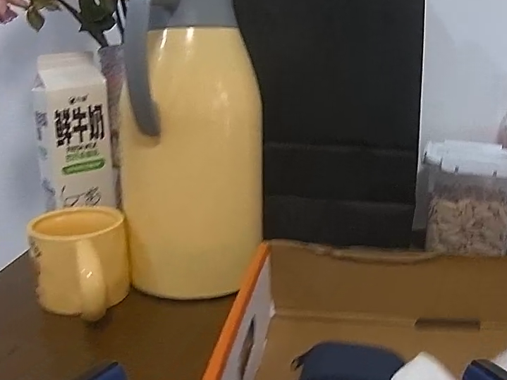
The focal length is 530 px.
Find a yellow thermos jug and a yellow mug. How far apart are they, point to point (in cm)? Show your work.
Yellow thermos jug: at (191, 137), depth ≈ 44.2 cm
Yellow mug: at (77, 249), depth ≈ 41.5 cm
Difference across the image ≈ 13.3 cm
Depth difference = 44.2 − 41.5 = 2.7 cm
Distance = √(difference across the image² + depth difference²) = √(13.3² + 2.7²) = 13.6 cm
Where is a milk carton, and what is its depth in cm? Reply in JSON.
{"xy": [70, 93], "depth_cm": 51.3}
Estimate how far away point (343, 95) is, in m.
0.560
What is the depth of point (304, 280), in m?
0.443
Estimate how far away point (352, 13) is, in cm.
52.9
